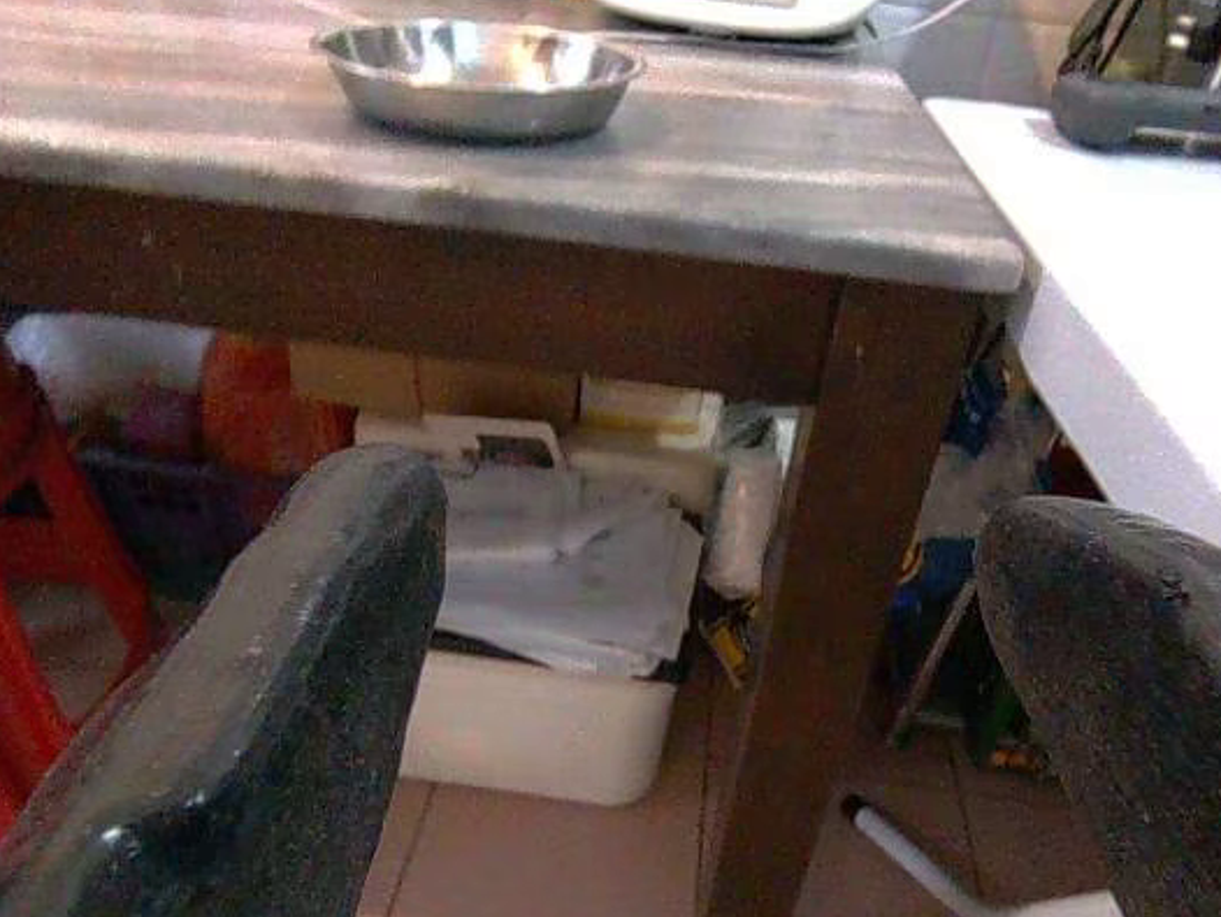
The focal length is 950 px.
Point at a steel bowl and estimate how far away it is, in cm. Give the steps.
Position in the image: (576, 91)
Edges: (333, 71), (625, 92)
Span in the image = √((625 − 333)² + (92 − 71)²) = 293 px
Actual span ≈ 13.3 cm
Distance from the camera = focal length × actual span / span in the image = 950 × 13.3 / 293 = 43.1 cm
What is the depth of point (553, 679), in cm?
87.4
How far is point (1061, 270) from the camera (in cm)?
37.6
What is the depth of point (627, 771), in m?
0.96
